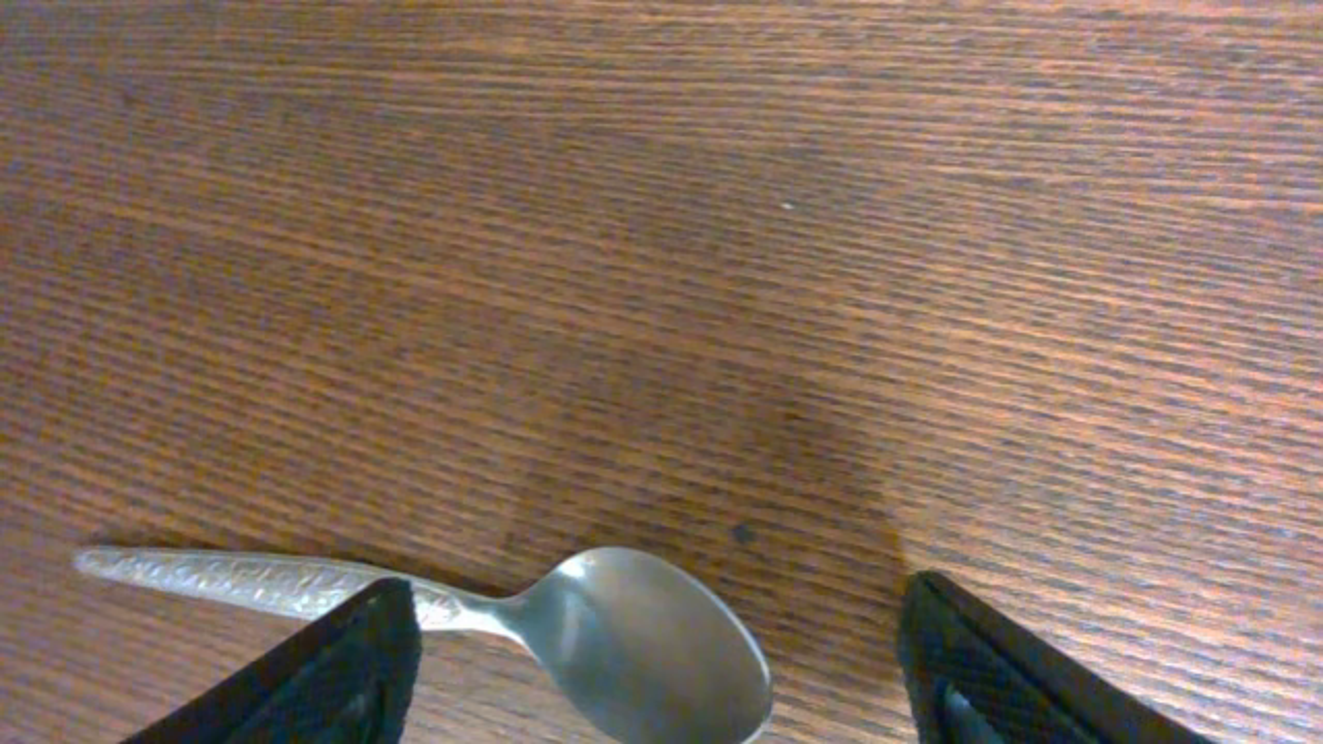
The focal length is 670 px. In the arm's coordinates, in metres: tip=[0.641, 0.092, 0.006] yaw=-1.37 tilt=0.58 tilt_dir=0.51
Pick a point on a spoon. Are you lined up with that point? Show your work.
Spoon: pixel (645, 649)
Spot straight below the gripper: (666, 599)
Gap right in the image ≈ -0.004 m
Gap up in the image ≈ -0.007 m
Image right, in the arm's axes = (cos(yaw), sin(yaw)) = (cos(-1.37), sin(-1.37)) = (0.199, -0.980)
Image up, in the arm's axes = (-sin(yaw), cos(yaw)) = (0.980, 0.199)
Move = gap right × image right + gap up × image up = -0.004 × (0.199, -0.980) + (-0.007) × (0.980, 0.199) = (-0.008, 0.003) m
Target = tip + move = (0.641, 0.092) + (-0.008, 0.003) = (0.633, 0.095) m
Length of the move = √((-0.008)² + 0.003²) = 0.009 m
Lined up (within 0.02 m)? 0.009 < 0.02, so yes
